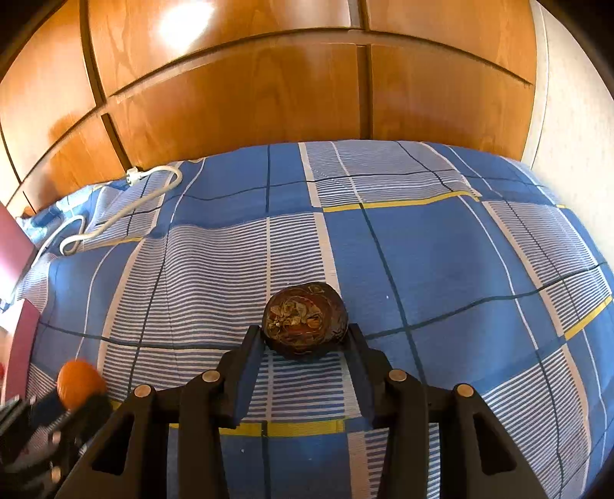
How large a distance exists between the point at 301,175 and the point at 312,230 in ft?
0.278

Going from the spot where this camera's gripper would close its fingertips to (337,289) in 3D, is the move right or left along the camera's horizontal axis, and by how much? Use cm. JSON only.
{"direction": "right", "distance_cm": 2.0}

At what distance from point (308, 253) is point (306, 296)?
51 mm

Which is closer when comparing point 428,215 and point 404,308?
point 404,308

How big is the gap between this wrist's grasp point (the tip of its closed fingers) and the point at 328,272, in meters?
0.041

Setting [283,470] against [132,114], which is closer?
[283,470]

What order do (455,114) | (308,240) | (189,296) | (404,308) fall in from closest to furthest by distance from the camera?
(404,308) → (189,296) → (308,240) → (455,114)

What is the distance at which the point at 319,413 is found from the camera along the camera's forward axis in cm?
9.5

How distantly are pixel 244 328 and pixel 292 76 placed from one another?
11.85 inches

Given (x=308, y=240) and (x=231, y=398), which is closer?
(x=231, y=398)

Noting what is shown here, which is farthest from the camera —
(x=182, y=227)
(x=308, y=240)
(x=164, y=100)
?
(x=164, y=100)

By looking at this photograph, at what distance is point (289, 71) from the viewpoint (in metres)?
0.226

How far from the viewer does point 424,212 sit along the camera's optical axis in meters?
0.172

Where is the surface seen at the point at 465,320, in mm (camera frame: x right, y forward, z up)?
(93, 110, -30)

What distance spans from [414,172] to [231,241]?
19.5cm

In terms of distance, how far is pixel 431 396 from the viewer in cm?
6.5

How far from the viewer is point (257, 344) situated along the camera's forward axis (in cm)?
10.5

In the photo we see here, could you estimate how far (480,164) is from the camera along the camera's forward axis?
0.755 feet

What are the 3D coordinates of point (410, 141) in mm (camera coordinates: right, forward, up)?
(153, 275, 179)

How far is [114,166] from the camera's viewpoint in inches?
11.07

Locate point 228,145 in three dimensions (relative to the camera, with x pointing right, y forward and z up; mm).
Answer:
(-108, 299, 177)

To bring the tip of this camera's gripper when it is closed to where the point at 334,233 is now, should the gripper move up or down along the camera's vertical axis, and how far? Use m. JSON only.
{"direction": "up", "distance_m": 0.061}

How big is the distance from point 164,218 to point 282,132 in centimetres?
20.1

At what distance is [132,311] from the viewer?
0.142 m

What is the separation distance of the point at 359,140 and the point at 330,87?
86mm

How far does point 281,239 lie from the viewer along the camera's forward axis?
0.562 ft

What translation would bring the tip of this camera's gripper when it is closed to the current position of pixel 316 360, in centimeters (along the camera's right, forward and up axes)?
(0.6, -1.6, -1.0)
